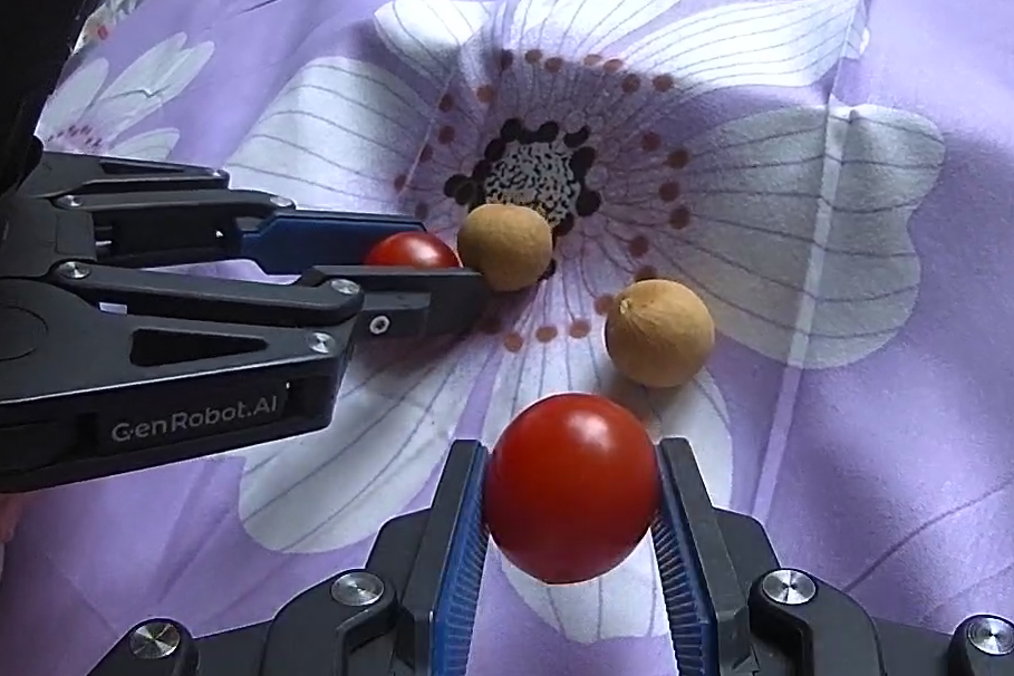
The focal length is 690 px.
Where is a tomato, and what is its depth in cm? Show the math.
Position in the image: (576, 471)
Edge pixels: (485, 489), (658, 489)
Apparent size = 658 - 485 = 173 px
True size ≈ 2.8 cm
Depth = focal length · true size / apparent size = 690 · 2.8 / 173 = 11.2 cm
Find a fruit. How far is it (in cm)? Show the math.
Position in the image: (657, 329)
Edge pixels: (610, 309), (706, 357)
Apparent size = √((706 - 610)² + (357 - 309)²) = 107 px
True size ≈ 2.6 cm
Depth = focal length · true size / apparent size = 690 · 2.6 / 107 = 16.8 cm
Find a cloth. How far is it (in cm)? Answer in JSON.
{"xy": [917, 103], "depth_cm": 16.7}
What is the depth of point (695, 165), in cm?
18.4
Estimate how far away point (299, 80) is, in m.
0.235
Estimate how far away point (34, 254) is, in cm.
10.8
